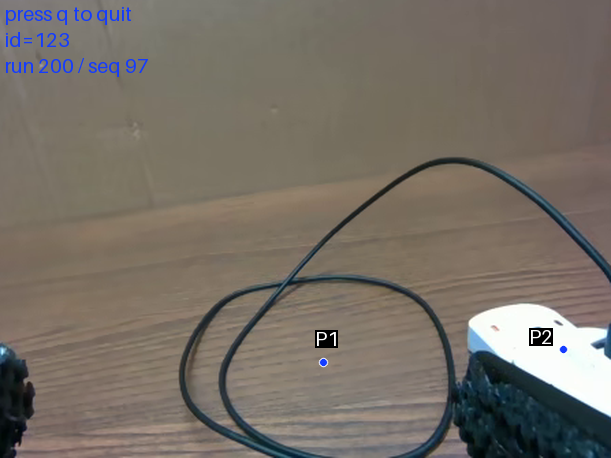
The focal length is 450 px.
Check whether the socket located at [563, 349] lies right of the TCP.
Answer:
Yes
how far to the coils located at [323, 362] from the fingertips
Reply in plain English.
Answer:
Something like 0.256 m.
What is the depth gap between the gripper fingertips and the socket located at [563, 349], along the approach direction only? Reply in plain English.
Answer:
0.117 m ahead.
